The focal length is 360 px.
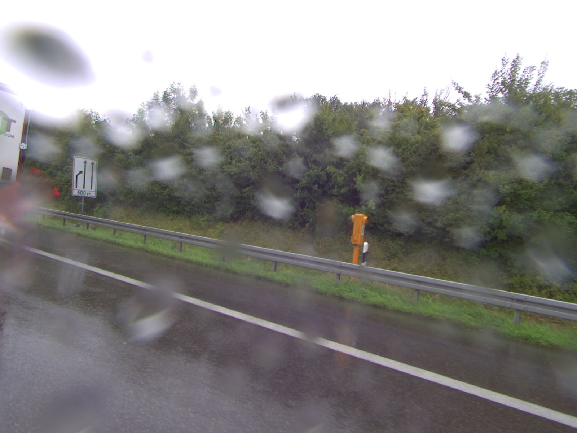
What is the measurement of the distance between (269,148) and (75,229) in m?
9.18

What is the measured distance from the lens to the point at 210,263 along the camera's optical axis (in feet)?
35.9

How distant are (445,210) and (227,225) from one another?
9621mm

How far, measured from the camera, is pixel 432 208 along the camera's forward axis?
11.7 m

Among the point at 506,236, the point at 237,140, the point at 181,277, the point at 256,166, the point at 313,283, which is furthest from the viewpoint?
the point at 237,140

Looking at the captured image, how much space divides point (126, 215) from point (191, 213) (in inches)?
188

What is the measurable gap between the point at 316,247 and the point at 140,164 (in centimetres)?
1169

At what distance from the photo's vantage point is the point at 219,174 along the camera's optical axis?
16778mm

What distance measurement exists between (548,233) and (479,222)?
6.38 ft

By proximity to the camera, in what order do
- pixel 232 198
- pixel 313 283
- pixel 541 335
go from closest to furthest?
pixel 541 335 < pixel 313 283 < pixel 232 198

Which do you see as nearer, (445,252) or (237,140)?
(445,252)

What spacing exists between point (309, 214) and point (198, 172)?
621cm

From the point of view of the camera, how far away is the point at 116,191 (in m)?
22.0

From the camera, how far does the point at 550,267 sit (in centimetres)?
1008

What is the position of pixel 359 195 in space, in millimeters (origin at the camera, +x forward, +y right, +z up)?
(14930, 2971, 862)

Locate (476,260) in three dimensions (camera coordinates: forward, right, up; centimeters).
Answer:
(1068, 570, -129)

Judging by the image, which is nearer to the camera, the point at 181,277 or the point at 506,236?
the point at 506,236

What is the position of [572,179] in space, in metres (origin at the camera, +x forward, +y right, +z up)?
(10.10, 8.12, 1.01)

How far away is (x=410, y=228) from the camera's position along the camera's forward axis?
12195 mm

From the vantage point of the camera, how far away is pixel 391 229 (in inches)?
498

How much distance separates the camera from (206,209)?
59.7 ft

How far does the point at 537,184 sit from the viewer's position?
9.34m

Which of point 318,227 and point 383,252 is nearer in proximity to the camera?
point 383,252
